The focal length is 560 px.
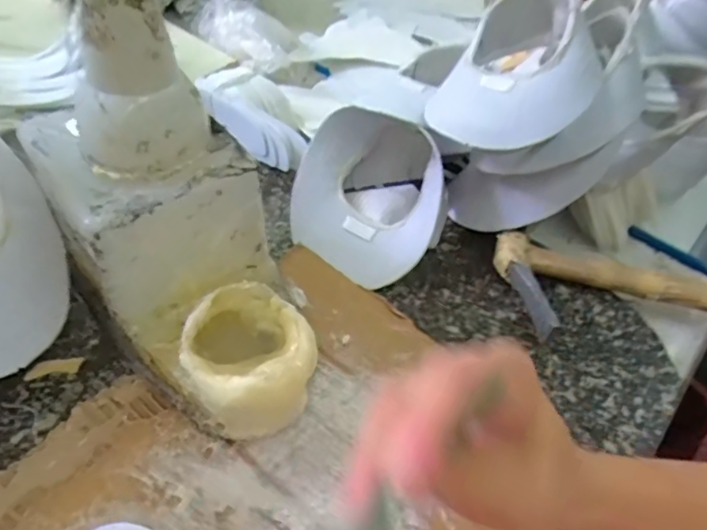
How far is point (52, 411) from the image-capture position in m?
0.340

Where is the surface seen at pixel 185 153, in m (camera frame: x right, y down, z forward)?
(-0.091, -0.061, 0.306)

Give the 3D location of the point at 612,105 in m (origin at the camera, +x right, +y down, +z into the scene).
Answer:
(0.196, -0.121, 0.424)

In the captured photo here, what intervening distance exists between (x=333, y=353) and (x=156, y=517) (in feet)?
0.464

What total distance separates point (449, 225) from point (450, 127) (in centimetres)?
10.8

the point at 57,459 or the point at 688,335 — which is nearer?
the point at 57,459

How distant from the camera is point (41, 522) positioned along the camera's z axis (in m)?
0.292

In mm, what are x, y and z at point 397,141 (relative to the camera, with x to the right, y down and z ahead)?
(38, -109, 495)

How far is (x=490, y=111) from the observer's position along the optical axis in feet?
1.255

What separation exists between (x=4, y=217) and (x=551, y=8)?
420 mm

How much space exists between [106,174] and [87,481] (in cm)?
16.8

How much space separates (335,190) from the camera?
1.479 ft

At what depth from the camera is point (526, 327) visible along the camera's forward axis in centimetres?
41.1

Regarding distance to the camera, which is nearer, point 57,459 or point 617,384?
point 57,459

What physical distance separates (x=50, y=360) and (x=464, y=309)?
285mm

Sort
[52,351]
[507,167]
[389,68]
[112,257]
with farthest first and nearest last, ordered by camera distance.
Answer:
1. [389,68]
2. [507,167]
3. [52,351]
4. [112,257]

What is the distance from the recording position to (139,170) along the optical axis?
298 mm

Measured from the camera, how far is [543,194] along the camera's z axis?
1.443 feet

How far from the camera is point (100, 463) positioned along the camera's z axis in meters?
0.316

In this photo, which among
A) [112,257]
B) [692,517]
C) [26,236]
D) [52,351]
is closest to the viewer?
[692,517]

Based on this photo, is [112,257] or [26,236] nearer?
[112,257]

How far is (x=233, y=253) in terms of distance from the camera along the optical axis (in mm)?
343

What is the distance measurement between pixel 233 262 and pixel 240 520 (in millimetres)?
147
